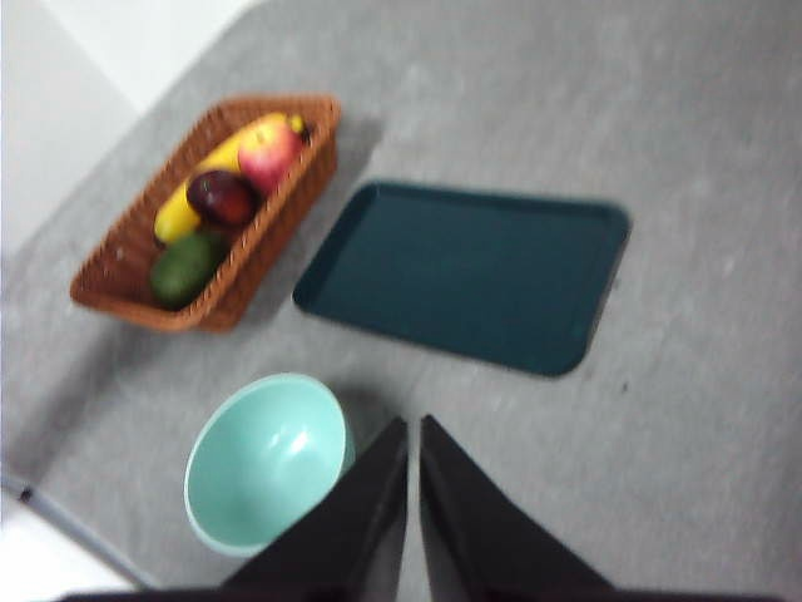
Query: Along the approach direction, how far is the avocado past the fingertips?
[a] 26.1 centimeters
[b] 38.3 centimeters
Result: [b]
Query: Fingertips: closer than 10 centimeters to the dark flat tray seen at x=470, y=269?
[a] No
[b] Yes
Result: [a]
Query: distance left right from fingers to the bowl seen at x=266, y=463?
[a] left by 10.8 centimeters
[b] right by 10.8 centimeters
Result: [a]
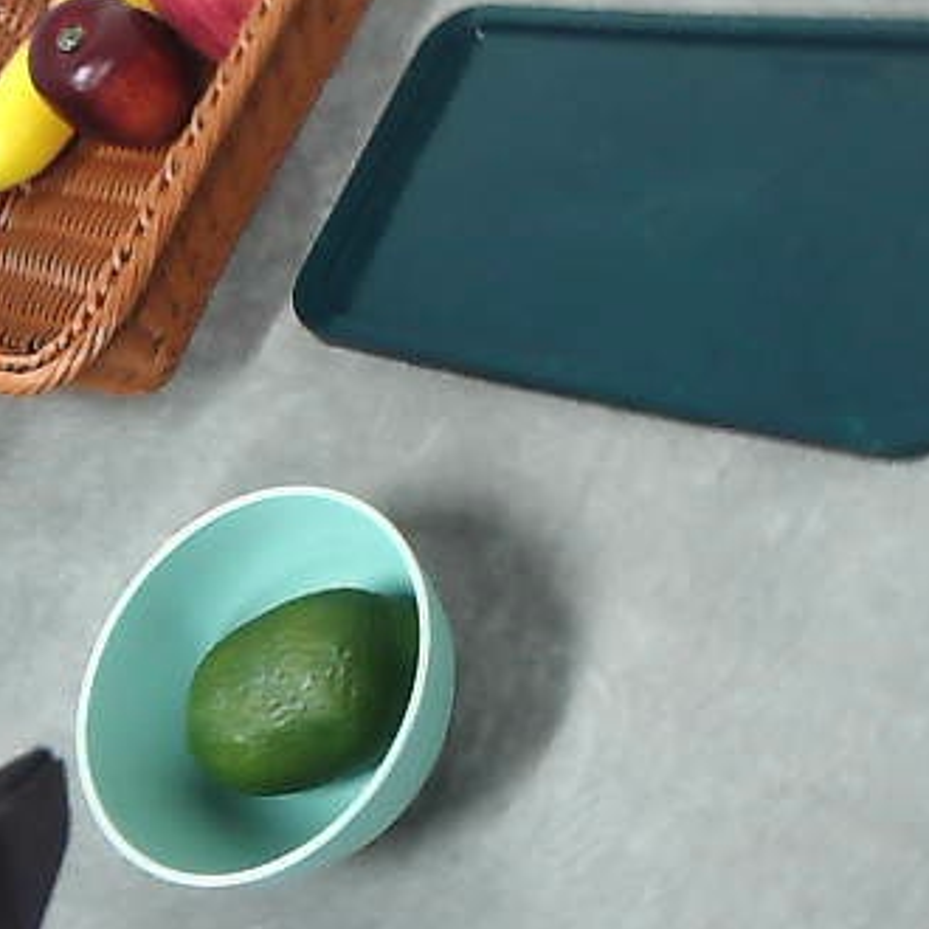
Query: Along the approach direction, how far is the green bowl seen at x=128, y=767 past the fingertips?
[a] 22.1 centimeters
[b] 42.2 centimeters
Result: [a]
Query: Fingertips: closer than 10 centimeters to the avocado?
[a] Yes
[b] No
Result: [b]
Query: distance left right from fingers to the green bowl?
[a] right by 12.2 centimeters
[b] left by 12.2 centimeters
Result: [b]
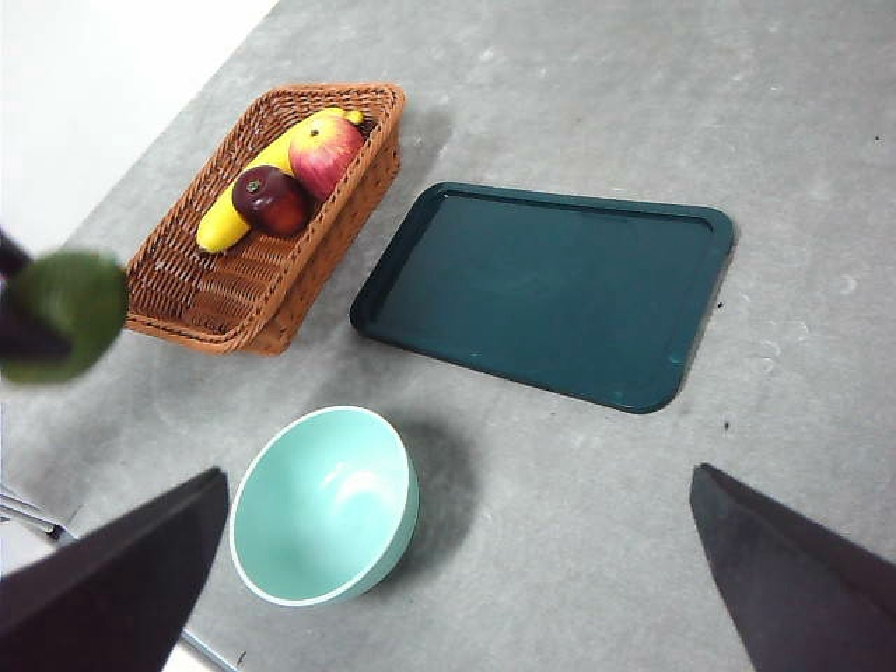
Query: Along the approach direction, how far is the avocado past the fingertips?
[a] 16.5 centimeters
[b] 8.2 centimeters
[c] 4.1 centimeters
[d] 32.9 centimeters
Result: [a]
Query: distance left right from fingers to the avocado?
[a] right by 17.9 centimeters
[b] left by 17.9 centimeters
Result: [b]
